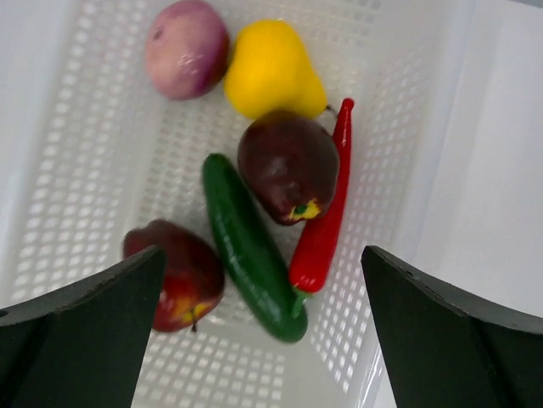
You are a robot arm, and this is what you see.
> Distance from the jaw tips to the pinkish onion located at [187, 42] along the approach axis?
171 mm
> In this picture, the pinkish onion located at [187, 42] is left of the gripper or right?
Left
